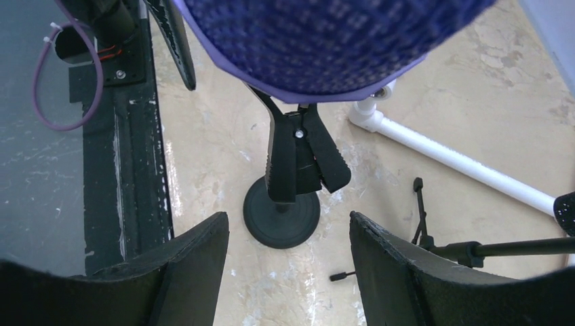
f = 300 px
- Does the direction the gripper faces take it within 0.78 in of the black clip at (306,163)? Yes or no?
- No
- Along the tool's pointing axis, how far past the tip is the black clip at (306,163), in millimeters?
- 9 mm
